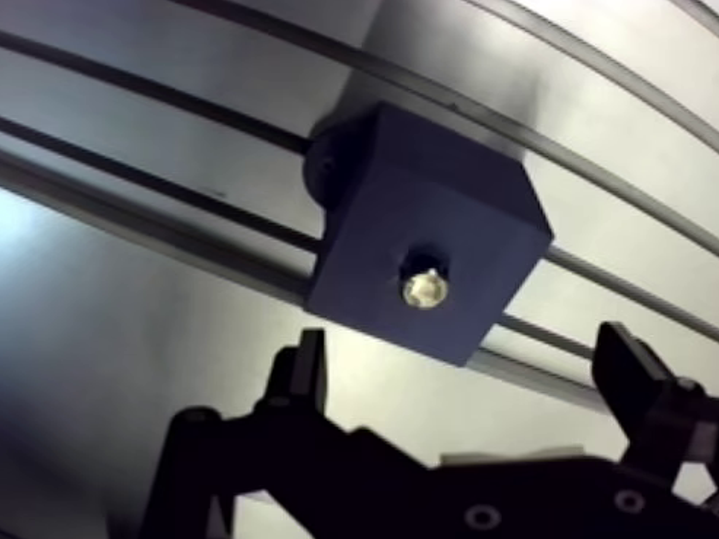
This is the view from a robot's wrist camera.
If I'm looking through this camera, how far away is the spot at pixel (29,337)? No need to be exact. Roughly 34 cm from the viewpoint.
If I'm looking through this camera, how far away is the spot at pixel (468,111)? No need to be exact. Roughly 25 cm from the viewpoint.
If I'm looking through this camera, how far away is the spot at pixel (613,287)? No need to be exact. Roughly 30 cm from the viewpoint.
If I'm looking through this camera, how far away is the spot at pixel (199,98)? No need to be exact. Roughly 26 cm from the viewpoint.
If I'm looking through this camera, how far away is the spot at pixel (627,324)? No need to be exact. Roughly 31 cm from the viewpoint.
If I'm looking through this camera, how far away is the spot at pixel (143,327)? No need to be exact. Roughly 32 cm from the viewpoint.
